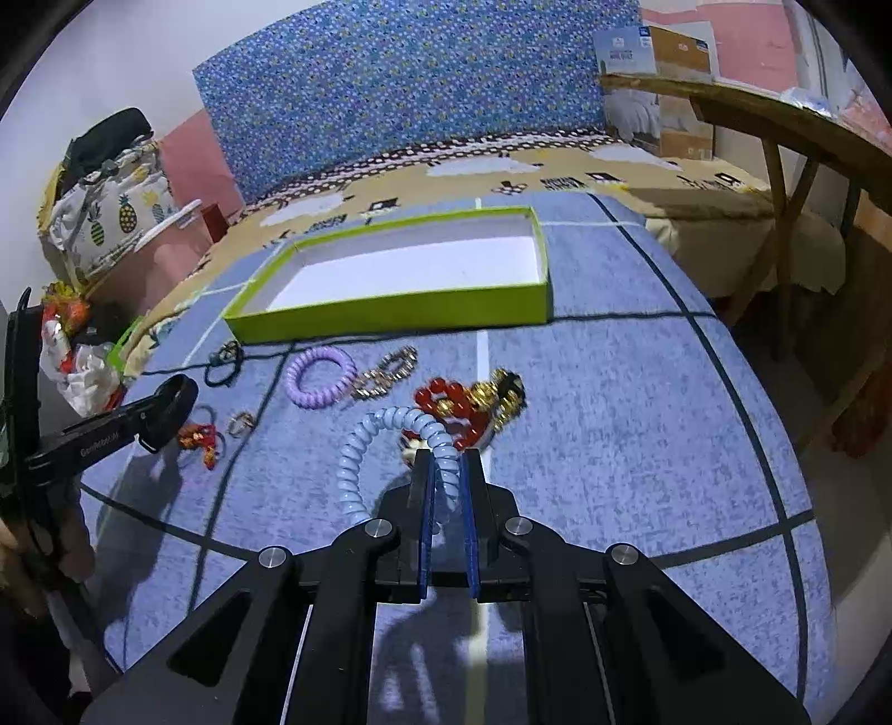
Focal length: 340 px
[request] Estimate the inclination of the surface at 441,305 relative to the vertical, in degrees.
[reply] 1°
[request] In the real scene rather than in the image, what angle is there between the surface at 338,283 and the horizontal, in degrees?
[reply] 0°
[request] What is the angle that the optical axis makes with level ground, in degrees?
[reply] 43°
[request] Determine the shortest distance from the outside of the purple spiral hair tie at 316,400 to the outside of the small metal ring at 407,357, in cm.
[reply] 1.5 centimetres
